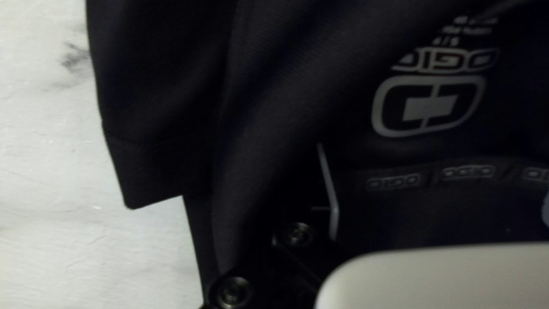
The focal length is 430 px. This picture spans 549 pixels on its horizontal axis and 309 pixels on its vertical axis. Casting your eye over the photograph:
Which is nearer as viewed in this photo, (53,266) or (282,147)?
(282,147)

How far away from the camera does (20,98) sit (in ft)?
0.660

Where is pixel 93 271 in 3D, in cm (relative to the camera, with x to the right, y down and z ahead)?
(-10.4, 6.8, 24.3)

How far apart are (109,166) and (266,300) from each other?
0.473 feet

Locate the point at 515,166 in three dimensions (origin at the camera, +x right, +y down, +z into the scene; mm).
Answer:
(97, 5, 176)

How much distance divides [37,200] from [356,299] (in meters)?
0.209

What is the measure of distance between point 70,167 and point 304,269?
0.163 metres

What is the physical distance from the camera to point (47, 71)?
0.635 feet

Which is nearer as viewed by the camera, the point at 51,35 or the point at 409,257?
the point at 409,257

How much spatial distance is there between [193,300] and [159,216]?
5.7cm

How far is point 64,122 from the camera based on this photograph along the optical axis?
0.204 meters

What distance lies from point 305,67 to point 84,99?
0.132m

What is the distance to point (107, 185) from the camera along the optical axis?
0.217m

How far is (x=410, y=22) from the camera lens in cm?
10.0

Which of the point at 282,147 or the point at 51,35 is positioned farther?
the point at 51,35

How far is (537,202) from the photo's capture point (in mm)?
182

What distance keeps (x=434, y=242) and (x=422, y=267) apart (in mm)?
121

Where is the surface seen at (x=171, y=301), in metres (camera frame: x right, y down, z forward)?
(-0.060, 0.085, 0.246)

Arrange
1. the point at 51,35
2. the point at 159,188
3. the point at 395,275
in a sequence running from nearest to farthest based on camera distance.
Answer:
1. the point at 395,275
2. the point at 159,188
3. the point at 51,35

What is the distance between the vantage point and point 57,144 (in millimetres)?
210

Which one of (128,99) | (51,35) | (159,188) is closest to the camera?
(128,99)

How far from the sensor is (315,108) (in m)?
0.112

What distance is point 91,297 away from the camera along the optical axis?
252 millimetres
